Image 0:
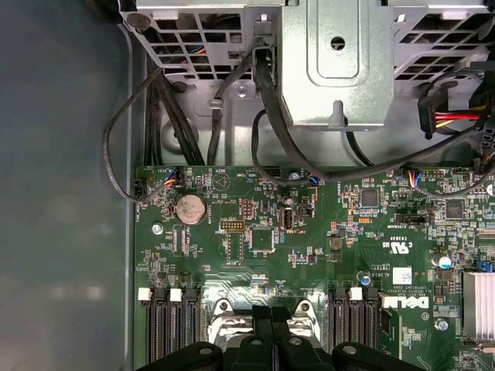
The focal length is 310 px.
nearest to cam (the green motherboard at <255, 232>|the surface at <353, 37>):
The surface at <353, 37>
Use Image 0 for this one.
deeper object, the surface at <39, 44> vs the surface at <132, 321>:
The surface at <132, 321>
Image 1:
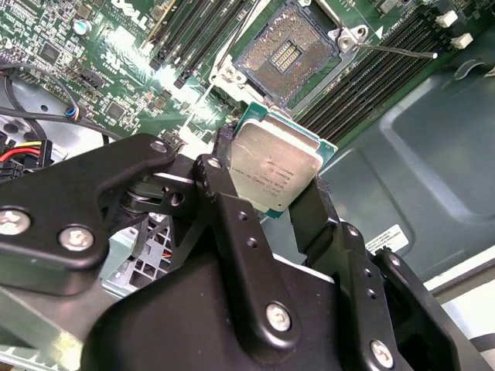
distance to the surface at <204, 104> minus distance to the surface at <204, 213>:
5.8 inches
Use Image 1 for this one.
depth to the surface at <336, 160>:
10.4 inches
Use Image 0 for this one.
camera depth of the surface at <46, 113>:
5.0 inches
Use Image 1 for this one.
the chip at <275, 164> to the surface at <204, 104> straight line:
4.7 inches
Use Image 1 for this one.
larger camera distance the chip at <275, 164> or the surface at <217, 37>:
The surface at <217, 37>
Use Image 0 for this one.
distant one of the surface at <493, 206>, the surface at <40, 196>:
The surface at <493, 206>
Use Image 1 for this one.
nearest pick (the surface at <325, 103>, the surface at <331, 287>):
The surface at <331, 287>
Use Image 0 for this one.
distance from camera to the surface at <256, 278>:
8.3 inches
